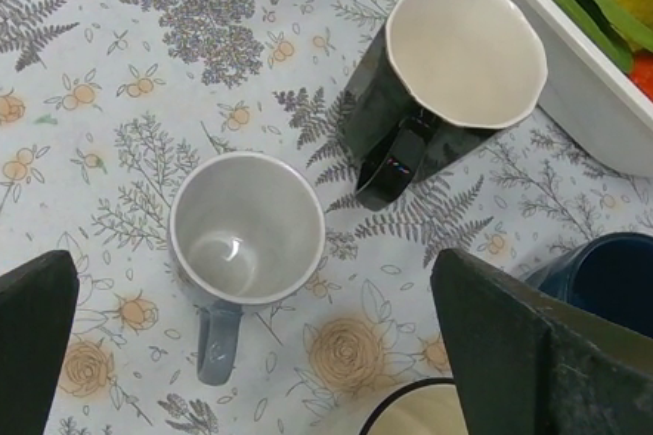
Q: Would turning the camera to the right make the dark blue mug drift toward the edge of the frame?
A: No.
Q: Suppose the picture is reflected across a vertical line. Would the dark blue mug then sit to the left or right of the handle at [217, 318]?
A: Left.
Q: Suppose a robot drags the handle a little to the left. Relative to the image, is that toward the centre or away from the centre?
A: Away from the centre.
